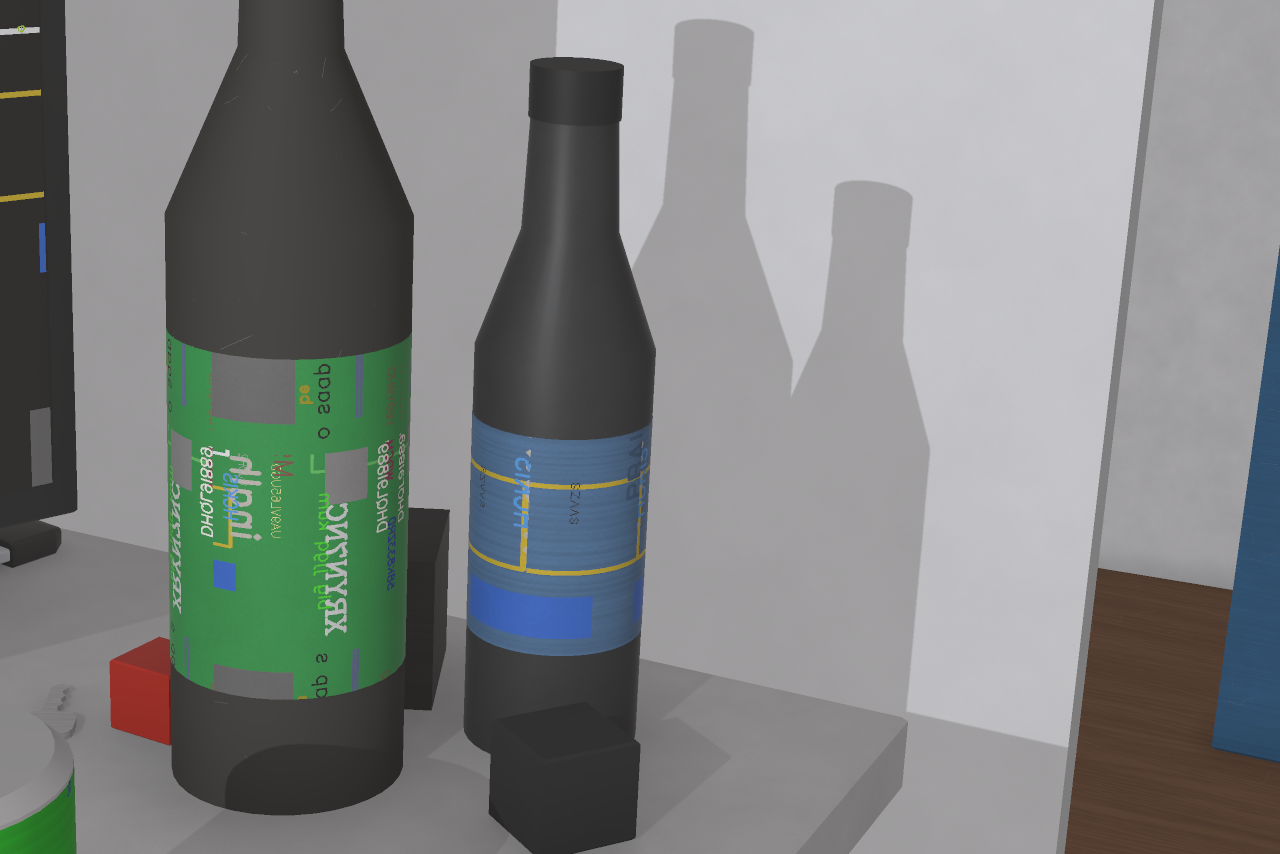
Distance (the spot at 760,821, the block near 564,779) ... 0.075 m.
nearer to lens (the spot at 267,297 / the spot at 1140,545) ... The spot at 267,297.
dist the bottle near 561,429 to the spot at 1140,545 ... 2.318 m.
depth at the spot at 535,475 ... 0.735 m.
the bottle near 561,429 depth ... 0.729 m.
